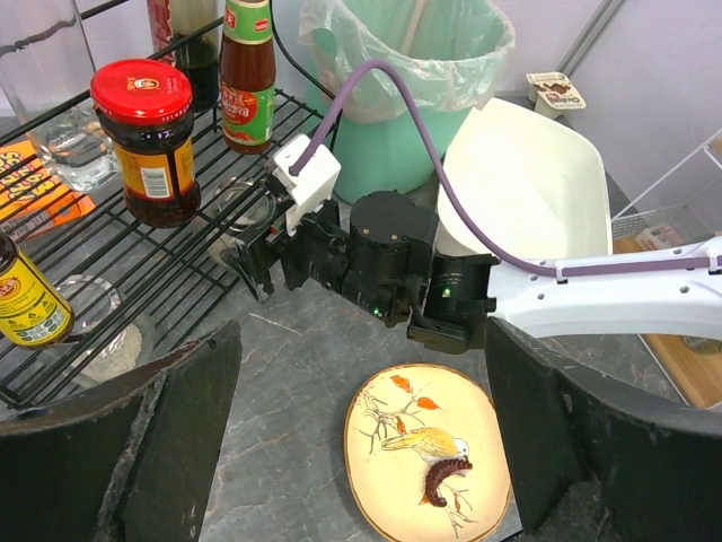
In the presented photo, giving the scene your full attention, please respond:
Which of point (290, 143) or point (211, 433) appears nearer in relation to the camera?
point (211, 433)

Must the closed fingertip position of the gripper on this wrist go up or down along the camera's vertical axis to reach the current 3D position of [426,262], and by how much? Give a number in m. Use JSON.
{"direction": "up", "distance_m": 0.027}

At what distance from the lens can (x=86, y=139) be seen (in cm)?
38.2

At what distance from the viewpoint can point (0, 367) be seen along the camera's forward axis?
0.443m

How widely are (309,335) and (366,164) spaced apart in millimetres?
235

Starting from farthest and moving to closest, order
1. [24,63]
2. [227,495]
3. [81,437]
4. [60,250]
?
[60,250], [227,495], [24,63], [81,437]

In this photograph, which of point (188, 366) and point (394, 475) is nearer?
point (188, 366)

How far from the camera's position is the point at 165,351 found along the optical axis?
1.613 feet

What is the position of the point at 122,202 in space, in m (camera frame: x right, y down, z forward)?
(-0.320, -0.090, 0.572)

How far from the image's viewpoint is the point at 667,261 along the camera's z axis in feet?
1.009

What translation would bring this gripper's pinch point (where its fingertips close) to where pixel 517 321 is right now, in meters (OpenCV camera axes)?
(0.121, 0.020, 0.203)

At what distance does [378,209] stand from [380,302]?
0.084 m

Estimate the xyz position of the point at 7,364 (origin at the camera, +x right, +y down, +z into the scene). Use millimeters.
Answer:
(-368, 94, 446)

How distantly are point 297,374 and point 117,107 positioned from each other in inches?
13.05

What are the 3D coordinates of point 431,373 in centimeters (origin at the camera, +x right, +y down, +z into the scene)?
(7.7, 12.3, 53.9)

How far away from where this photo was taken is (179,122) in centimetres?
32.6

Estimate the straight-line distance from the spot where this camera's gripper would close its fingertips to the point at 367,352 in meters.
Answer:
0.415

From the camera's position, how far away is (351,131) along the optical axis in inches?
21.57

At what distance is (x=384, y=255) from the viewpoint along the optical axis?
338 mm

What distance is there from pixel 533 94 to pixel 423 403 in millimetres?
725

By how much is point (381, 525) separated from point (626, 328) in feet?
0.986

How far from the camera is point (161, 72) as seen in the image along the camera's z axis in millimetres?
326

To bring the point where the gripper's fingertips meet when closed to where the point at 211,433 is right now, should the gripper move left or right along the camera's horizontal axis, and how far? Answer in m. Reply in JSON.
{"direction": "left", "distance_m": 0.040}

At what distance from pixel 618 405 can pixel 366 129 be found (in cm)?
50.0

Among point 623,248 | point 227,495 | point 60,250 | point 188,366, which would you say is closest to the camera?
point 188,366

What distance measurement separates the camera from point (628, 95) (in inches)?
33.94

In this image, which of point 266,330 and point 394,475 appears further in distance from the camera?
point 266,330
